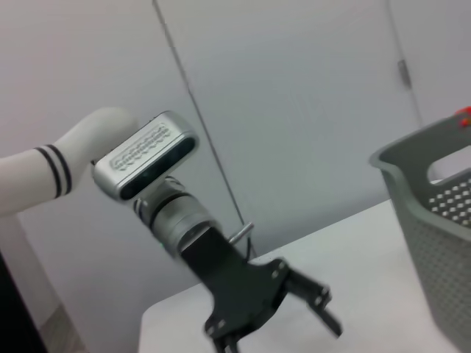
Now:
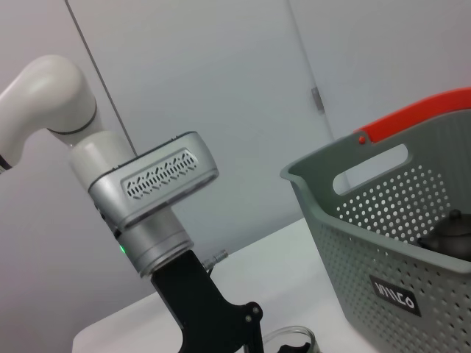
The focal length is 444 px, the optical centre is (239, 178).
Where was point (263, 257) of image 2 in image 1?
[337, 243]
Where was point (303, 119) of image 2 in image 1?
[386, 95]
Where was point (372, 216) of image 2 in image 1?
[469, 209]
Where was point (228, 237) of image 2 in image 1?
[298, 219]
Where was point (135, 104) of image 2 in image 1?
[207, 78]
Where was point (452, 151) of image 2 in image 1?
out of view
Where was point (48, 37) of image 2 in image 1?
[122, 9]
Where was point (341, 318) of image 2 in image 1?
[428, 321]
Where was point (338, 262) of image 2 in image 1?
[434, 263]
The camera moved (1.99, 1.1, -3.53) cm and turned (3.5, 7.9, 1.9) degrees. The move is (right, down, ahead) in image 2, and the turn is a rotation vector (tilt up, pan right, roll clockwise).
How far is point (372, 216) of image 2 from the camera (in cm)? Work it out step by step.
Match in image 1: (469, 209)
Lens distortion: small
Corrected for the turn = (469, 209) rotated by (-3.5, -7.9, -1.9) degrees = (398, 228)
Disparity in x = 398 - 372 = 26 px
Pixels from centre = 398 - 239 = 159 px
Depth = (focal length * move right - pixels from centre * move ahead) / disparity = (444 * 1.99 - 159 * (-3.53)) / 26 = (883.56 - (-561.27)) / 26 = 1444.83 / 26 = 55.6 cm
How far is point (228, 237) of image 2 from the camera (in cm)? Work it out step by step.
Match in image 1: (298, 219)
Lens distortion: small
Corrected for the turn = (298, 219) rotated by (-3.5, -7.9, -1.9) degrees = (238, 245)
Disparity in x = 238 - 228 = 10 px
Pixels from centre = 238 - 239 = -1 px
Depth = (focal length * move right - pixels from centre * move ahead) / disparity = (444 * 1.99 - (-1) * (-3.53)) / 10 = (883.56 - 3.53) / 10 = 880.03 / 10 = 88.0 cm
